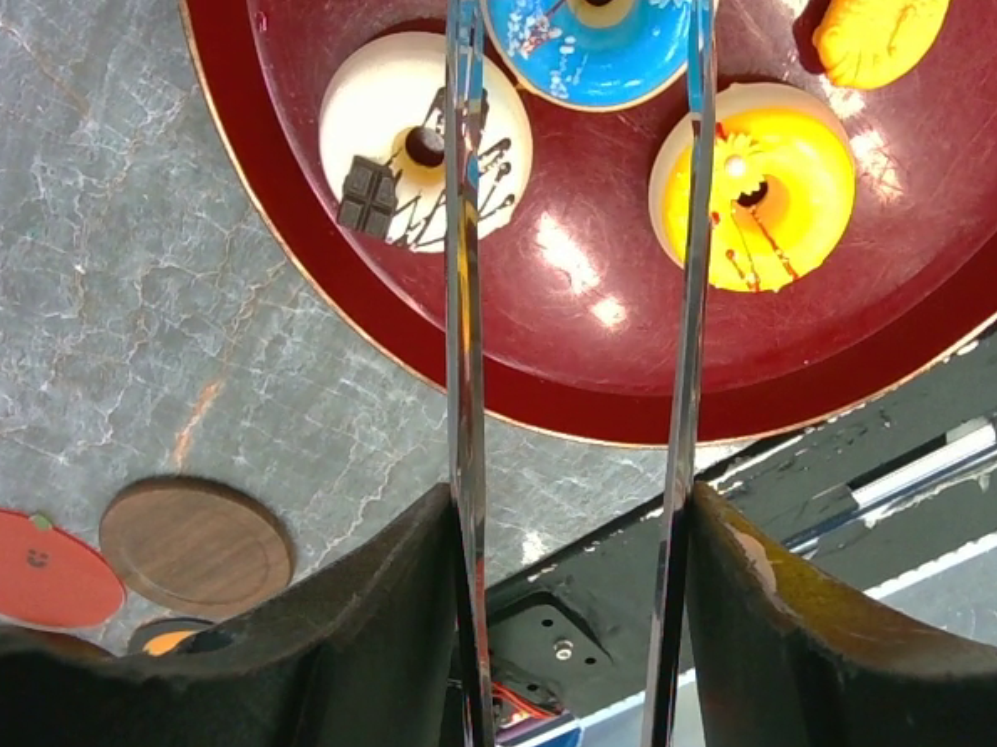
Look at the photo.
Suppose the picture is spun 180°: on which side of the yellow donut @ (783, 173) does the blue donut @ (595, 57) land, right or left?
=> right
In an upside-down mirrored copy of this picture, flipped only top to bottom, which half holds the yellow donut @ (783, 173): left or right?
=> right
